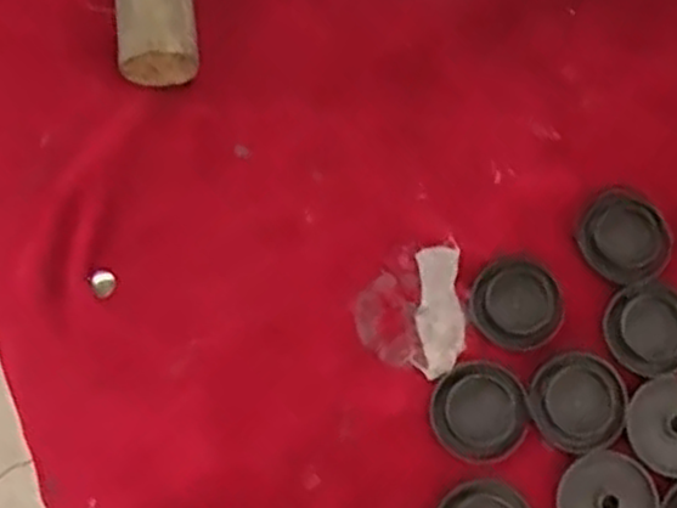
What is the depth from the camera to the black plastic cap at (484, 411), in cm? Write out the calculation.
Edges: (478, 361), (478, 462)
Actual size across the view: about 3.4 cm
Size in the image = 462 - 361 = 101 px
Focal length: about 900 px
Distance from the camera = focal length * actual size / size in the image = 900 * 3.4 / 101 = 30.3 cm
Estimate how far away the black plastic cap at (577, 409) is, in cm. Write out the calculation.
Edges: (577, 351), (577, 455)
Actual size across the view: about 3.5 cm
Size in the image = 455 - 351 = 104 px
Distance from the camera = focal length * actual size / size in the image = 900 * 3.5 / 104 = 30.3 cm
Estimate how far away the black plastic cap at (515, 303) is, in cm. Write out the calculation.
Edges: (515, 255), (515, 351)
Actual size across the view: about 3.4 cm
Size in the image = 351 - 255 = 96 px
Distance from the camera = focal length * actual size / size in the image = 900 * 3.4 / 96 = 31.9 cm
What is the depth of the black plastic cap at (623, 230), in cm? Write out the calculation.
Edges: (623, 187), (623, 285)
Actual size across the view: about 3.6 cm
Size in the image = 285 - 187 = 98 px
Distance from the camera = focal length * actual size / size in the image = 900 * 3.6 / 98 = 33.1 cm
